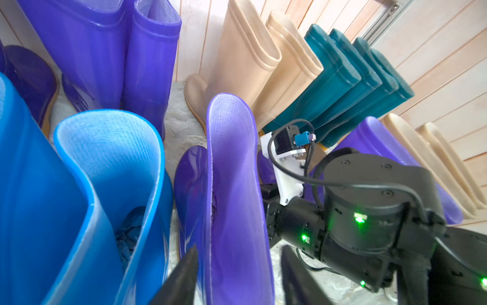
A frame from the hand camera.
- For a straight-on approach to the glossy purple rubber boot located at (156, 24), what lateral and vertical repositioning does the gripper need first?
Options: right by 8.6 centimetres and up by 12.2 centimetres | right by 8.6 centimetres and down by 12.2 centimetres | left by 8.6 centimetres and down by 12.2 centimetres | left by 8.6 centimetres and up by 12.2 centimetres
- left by 8.6 centimetres and up by 12.2 centimetres
- To line the hand up with the beige boot located at (249, 54), how far left or right, and how far up or down?
Options: right by 1.5 centimetres and up by 9.9 centimetres | right by 1.5 centimetres and down by 9.9 centimetres
- right by 1.5 centimetres and up by 9.9 centimetres
- Suppose you drive the end effector forward by 7 centimetres. Would you still come up short of the glossy purple rubber boot located at (156, 24)?
Options: Yes | No
- Yes
